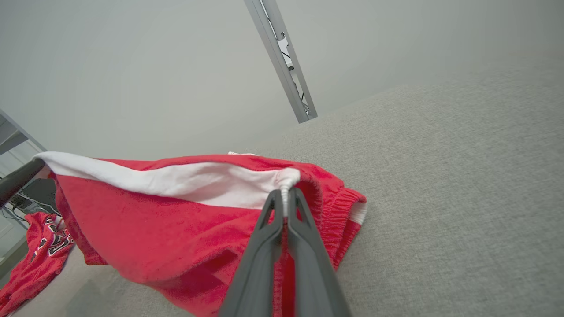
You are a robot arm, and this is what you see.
Question: Depth to the point at (173, 62), please. Measure in cm.
Answer: 63.8cm

Question: what depth is the point at (414, 269) at
Measure in cm.
Answer: 14.3cm

Question: Between the point at (414, 269) and the point at (67, 256), what's the distance (cm)?
Answer: 56.5cm

Question: How distant is the point at (401, 217) from the point at (234, 136) (cm)?
Answer: 67.0cm

Question: I'd like the distance from the camera to the point at (401, 217). Measure in cm.
Answer: 17.2cm

Question: farther from camera: the point at (37, 220) or the point at (244, 130)?
Answer: the point at (244, 130)

